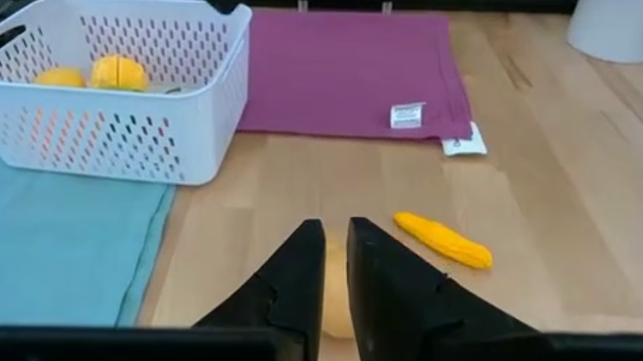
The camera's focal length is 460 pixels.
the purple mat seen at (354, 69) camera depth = 0.450m.
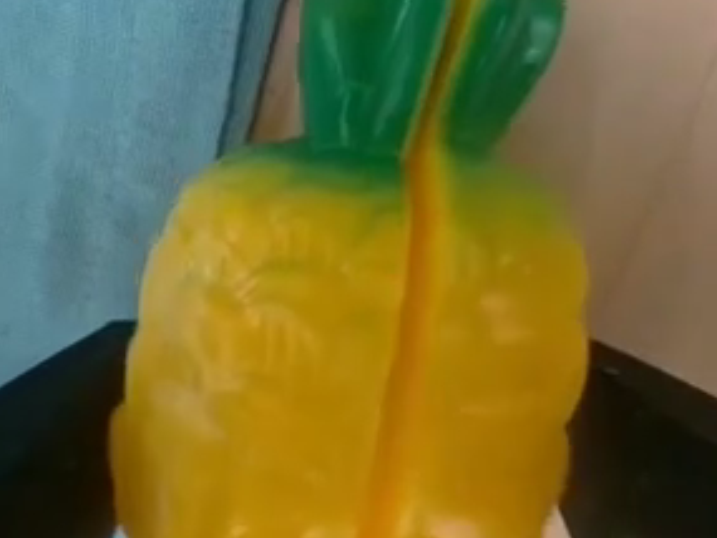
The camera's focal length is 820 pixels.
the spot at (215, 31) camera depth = 0.099m.
